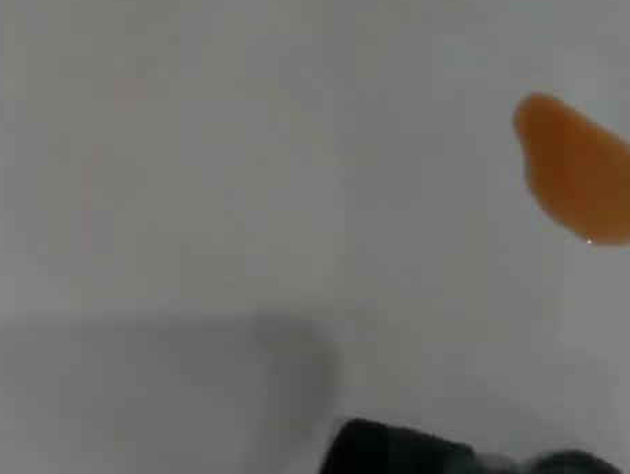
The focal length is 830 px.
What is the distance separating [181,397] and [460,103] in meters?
0.117

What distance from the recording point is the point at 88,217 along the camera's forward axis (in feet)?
0.766

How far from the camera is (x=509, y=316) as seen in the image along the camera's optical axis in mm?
233

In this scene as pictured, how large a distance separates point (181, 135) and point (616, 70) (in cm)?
13.0

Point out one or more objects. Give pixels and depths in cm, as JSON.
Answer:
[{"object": "stain", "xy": [586, 171], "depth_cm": 24.6}]

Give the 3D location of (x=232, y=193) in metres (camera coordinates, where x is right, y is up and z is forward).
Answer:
(-0.024, 0.013, 0.238)

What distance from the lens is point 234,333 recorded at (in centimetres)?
22.7

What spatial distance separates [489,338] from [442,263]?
2.4cm

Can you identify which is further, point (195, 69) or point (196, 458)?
point (195, 69)

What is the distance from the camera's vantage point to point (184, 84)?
0.810 feet

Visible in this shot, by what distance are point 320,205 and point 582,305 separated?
0.251 ft

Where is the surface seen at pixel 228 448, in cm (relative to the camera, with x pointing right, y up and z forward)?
(-2.3, -5.5, 21.8)

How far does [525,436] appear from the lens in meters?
0.224

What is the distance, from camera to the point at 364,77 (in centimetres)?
25.1

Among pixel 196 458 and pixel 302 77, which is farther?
pixel 302 77

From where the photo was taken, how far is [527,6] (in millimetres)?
261

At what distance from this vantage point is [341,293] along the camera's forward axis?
0.232m
